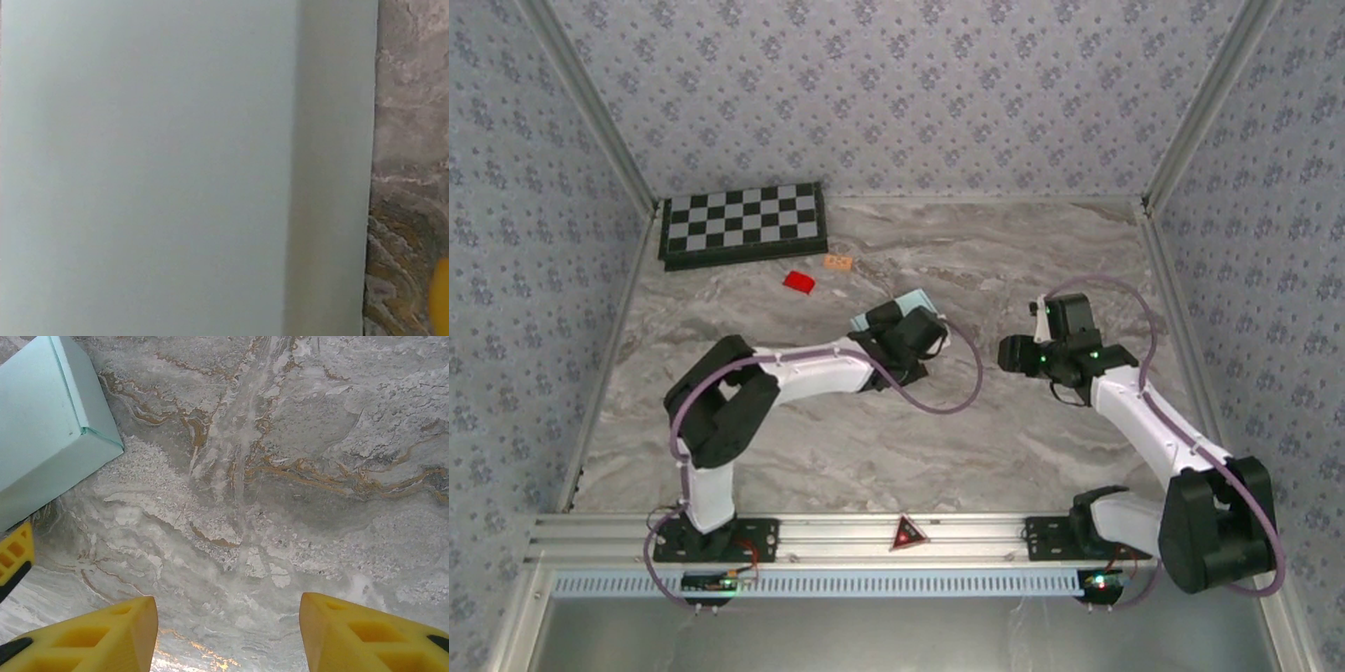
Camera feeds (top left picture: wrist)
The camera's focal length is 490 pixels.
the paper box @ (171, 131) ahead of fingertips along the tool axis - 2.7cm
end effector lateral offset to the paper box @ (171, 131) - left 0.3cm
